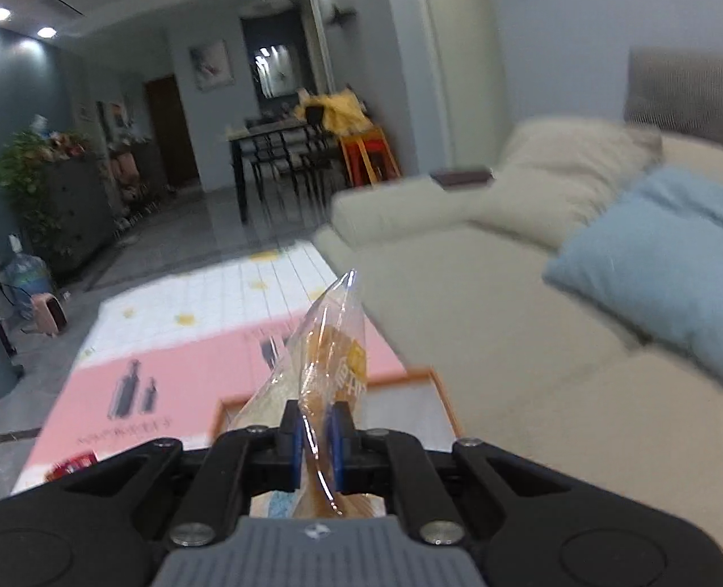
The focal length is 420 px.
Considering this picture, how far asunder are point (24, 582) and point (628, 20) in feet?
4.543

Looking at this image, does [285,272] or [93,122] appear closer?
[285,272]

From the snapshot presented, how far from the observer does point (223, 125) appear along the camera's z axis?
4596mm

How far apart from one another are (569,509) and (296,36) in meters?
5.275

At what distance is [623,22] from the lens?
2.751 feet

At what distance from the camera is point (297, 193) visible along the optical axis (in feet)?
12.742

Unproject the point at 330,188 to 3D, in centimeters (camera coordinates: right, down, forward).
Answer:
(-28.8, -99.5, 392.0)

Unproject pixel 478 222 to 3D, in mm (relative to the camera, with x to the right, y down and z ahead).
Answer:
(305, -185, 1066)

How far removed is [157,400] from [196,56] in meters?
4.959

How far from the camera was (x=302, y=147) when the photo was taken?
4.024m

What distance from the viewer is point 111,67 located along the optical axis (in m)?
4.210

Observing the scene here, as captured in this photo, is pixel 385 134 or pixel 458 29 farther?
pixel 385 134

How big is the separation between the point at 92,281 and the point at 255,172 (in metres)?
1.917

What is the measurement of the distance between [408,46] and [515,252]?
2.035 m

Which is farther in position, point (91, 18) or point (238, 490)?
point (91, 18)

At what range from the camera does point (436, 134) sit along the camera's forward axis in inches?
100.55

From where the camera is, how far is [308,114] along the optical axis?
3.080 m

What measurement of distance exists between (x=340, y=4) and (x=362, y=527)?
3874 millimetres

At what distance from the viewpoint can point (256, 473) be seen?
82 mm

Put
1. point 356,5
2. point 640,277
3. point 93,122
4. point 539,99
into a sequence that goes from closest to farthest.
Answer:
point 640,277
point 539,99
point 356,5
point 93,122

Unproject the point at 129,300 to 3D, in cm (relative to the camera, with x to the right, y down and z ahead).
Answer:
(-61.0, 1.4, 100.0)

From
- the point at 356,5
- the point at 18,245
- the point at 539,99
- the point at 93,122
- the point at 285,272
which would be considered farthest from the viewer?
the point at 93,122

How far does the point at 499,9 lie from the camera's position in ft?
4.477
